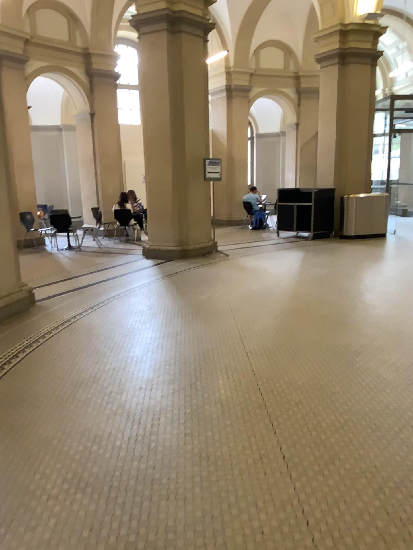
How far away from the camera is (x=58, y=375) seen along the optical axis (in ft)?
11.3

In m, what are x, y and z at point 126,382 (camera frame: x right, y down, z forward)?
(-0.58, 0.79, 3.32)

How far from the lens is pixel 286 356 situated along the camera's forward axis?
3.73 metres

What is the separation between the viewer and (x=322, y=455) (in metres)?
2.40

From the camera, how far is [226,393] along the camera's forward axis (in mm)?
3117

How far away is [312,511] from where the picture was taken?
78.9 inches

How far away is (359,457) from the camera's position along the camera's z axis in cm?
238

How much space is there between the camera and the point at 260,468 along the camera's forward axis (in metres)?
2.31

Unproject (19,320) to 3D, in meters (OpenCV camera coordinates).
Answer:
(-1.99, 0.50, 4.86)

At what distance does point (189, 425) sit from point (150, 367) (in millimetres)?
948

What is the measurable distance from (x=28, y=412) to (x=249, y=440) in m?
1.42

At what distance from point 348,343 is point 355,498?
204 cm

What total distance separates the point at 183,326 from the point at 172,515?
2.62m

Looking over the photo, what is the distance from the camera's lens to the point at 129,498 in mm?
2111

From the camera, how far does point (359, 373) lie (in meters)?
3.38

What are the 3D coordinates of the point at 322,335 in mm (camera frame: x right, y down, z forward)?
(1058, 568, 4219)

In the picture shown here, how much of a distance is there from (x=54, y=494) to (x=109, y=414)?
742 millimetres
